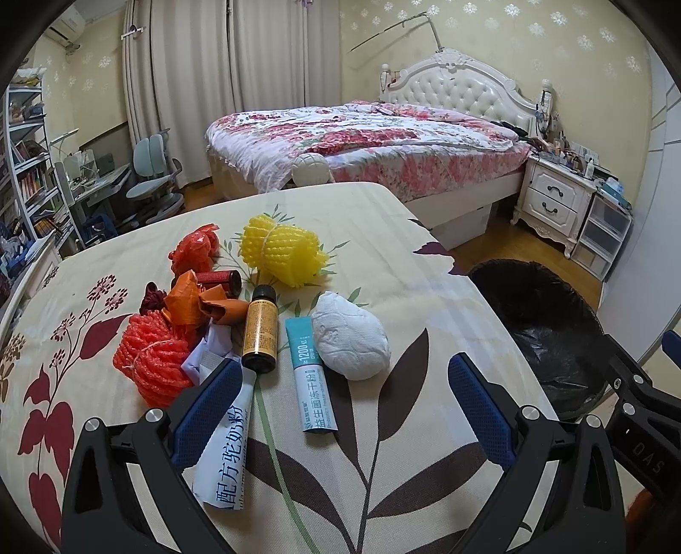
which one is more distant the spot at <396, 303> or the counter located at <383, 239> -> The counter located at <383, 239>
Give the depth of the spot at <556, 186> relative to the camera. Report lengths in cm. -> Around 116.6 centimetres
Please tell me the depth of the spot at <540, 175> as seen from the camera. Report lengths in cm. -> Around 123.1 centimetres
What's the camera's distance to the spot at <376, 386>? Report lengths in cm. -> Around 16.0 centimetres
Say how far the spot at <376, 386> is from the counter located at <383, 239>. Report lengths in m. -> Around 0.177 metres
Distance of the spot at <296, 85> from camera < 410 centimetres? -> Yes
